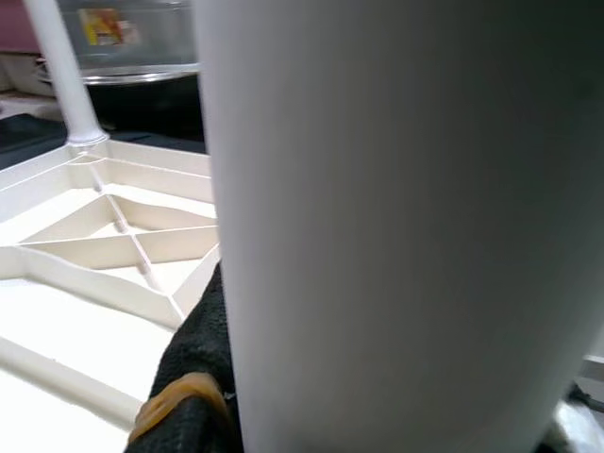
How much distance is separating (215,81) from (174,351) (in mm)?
45

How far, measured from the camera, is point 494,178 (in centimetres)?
4.4

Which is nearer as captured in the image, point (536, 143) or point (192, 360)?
point (536, 143)

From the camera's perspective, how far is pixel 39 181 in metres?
0.320

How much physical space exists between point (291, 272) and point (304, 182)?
1.3cm

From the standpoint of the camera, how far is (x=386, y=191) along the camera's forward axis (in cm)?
4.6

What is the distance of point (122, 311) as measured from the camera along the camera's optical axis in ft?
0.728

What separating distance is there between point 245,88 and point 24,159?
39.4 centimetres

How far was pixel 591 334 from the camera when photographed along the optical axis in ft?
0.197

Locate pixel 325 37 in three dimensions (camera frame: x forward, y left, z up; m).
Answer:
(0.042, -0.002, 0.020)

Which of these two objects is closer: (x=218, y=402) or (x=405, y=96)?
(x=405, y=96)

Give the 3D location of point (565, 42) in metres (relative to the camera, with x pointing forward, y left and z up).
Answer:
(0.040, -0.027, 0.018)

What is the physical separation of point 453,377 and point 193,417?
0.134 feet

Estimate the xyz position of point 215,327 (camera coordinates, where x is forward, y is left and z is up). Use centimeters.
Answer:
(6.8, 1.6, -1.9)

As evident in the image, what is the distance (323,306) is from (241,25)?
0.038 m

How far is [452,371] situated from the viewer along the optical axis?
0.181ft

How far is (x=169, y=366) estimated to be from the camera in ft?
0.211

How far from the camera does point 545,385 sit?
0.061 meters

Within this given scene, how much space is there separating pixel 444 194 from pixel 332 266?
0.67 inches

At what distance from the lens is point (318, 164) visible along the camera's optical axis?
0.047 m
